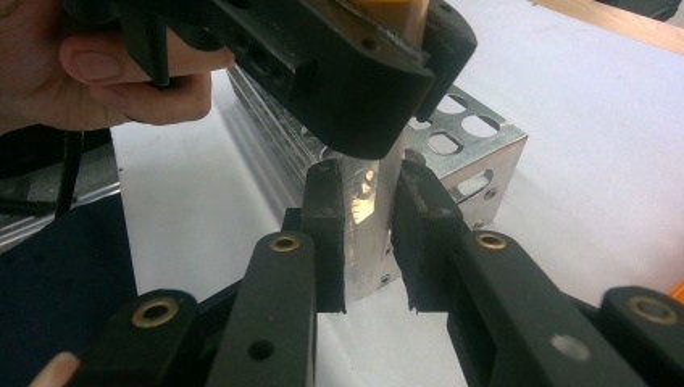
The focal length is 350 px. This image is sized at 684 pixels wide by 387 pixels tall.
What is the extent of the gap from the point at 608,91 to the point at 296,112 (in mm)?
341

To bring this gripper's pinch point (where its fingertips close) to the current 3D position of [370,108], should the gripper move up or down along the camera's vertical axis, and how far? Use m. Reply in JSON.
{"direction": "up", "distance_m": 0.022}

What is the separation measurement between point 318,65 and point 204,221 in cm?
21.2

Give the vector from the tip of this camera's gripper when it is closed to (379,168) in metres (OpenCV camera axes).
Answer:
(0.000, -0.012, -0.029)

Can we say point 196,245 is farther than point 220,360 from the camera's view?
Yes

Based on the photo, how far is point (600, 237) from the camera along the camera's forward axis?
21.3 centimetres

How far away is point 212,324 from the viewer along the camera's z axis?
2.59 inches

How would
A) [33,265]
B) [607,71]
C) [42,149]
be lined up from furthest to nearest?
[42,149] → [607,71] → [33,265]

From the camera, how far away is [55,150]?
1.213 m

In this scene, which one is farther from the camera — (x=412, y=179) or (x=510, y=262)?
(x=412, y=179)

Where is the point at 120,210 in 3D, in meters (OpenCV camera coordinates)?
(-0.196, 0.015, 0.308)

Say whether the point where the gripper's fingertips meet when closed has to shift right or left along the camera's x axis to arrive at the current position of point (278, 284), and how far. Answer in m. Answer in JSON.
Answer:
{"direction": "left", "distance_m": 0.020}

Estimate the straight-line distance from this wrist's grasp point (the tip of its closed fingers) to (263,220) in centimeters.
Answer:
14.9

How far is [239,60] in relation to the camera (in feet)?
0.243

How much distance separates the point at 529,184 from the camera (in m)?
0.245

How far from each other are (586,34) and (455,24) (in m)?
0.400

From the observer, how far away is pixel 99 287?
25.7 centimetres

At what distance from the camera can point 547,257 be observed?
0.208m

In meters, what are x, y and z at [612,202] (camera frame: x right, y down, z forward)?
(0.177, 0.006, 0.228)

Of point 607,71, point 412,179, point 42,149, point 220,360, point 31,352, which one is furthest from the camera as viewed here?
point 42,149

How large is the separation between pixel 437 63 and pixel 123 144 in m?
0.327

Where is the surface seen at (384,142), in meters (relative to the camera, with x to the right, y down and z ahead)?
(0.008, -0.010, 0.069)

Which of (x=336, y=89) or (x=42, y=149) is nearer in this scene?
(x=336, y=89)

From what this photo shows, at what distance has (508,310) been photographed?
0.054 m

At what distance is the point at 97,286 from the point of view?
0.846 feet

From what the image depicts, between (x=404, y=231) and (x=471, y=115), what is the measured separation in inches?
4.78

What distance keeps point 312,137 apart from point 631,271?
0.194 metres
